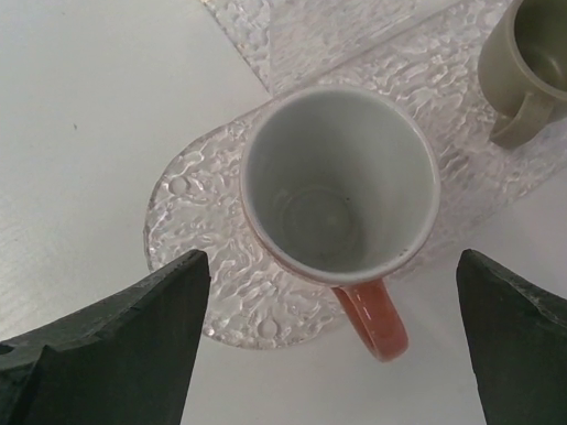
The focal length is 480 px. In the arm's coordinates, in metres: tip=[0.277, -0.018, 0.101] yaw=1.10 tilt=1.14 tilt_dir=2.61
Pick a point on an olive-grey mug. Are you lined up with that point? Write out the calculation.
Olive-grey mug: at (554, 45)
Spot straight below the gripper: (334, 262)
Error right in the picture ≈ 0.131 m
Error up in the picture ≈ 0.131 m
Picture right, in the arm's axes = (cos(yaw), sin(yaw)) = (cos(1.10), sin(1.10)) = (0.454, 0.891)
Picture up, in the arm's axes = (-sin(yaw), cos(yaw)) = (-0.891, 0.454)
Move = error right × picture right + error up × picture up = 0.131 × (0.454, 0.891) + 0.131 × (-0.891, 0.454) = (-0.057, 0.176) m
Goal = tip + move = (0.277, -0.018) + (-0.057, 0.176) = (0.220, 0.158) m
Length of the move = √((-0.057)² + 0.176²) = 0.185 m
Lined up (within 0.02 m)? 0.185 ≥ 0.02, so no
